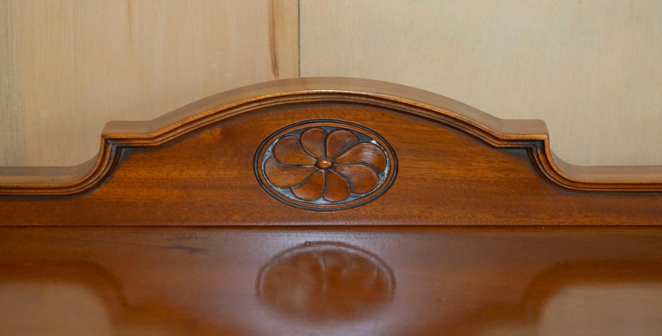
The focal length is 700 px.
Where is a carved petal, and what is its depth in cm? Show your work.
Position in the image: (286, 172)
Endpoints: (264, 170), (316, 169)
Apparent span = √((316 − 264)² + (170 − 169)²) = 52 px
Actual span ≈ 4.5 cm
Distance = focal length × actual span ÷ apparent span = 700 × 4.5 ÷ 52 = 60.6 cm
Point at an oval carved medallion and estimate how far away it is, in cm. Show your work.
Position in the image: (326, 165)
Endpoints: (254, 165), (396, 166)
Apparent span = √((396 − 254)² + (166 − 165)²) = 142 px
Actual span ≈ 12.1 cm
Distance = focal length × actual span ÷ apparent span = 700 × 12.1 ÷ 142 = 59.6 cm
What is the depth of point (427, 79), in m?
0.723
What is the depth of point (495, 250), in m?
0.562
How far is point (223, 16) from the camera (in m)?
0.709
